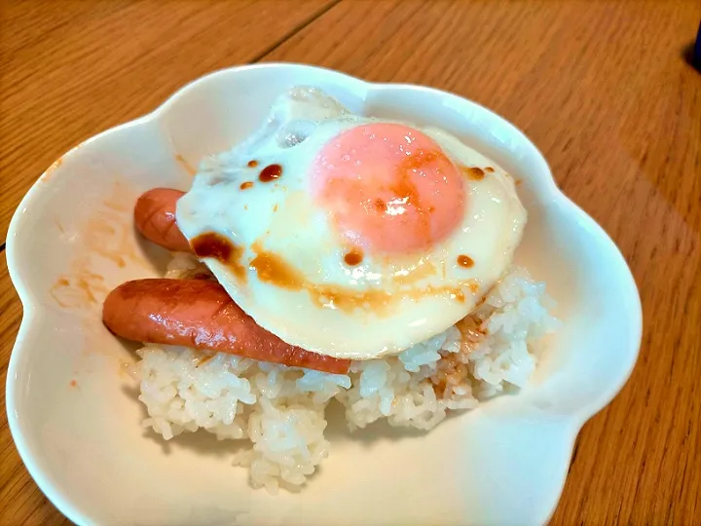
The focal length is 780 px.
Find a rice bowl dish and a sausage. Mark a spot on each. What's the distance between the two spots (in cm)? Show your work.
Rice bowl dish: pixel (279, 449), depth ≈ 22.0 cm
Sausage: pixel (202, 323), depth ≈ 21.8 cm
Gap across the image ≈ 4.2 cm
Depth gap = 22.0 − 21.8 = 0.2 cm
Total distance = √(gap across the image² + depth gap²) = √(4.2² + 0.2²) = 4.2 cm
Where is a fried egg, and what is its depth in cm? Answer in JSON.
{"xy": [351, 228], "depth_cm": 21.6}
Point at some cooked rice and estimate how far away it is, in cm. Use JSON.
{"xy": [362, 390], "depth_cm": 23.0}
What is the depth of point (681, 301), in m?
0.258
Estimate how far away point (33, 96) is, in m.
0.295
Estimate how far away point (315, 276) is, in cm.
21.6
